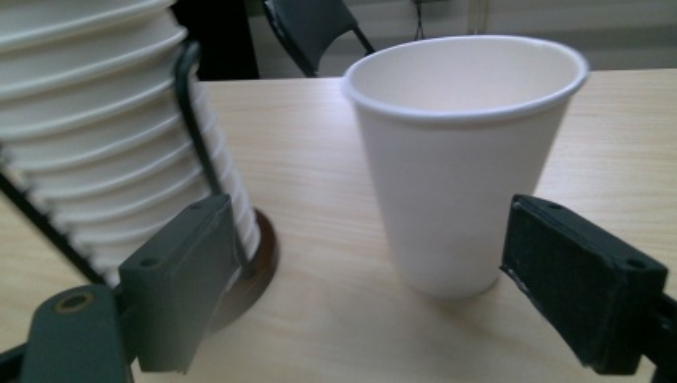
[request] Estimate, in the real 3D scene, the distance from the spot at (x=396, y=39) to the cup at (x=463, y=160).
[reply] Around 1537mm
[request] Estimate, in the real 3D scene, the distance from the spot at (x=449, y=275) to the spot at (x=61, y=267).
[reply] Around 262mm
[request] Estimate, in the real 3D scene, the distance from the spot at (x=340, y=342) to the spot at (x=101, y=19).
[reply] Around 161mm
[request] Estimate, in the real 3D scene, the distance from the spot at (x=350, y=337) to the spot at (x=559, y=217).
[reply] Around 118mm
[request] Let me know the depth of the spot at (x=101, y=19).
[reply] Around 113mm
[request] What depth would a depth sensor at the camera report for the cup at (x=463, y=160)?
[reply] Around 121mm
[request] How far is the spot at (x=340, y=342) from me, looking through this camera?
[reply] Around 167mm
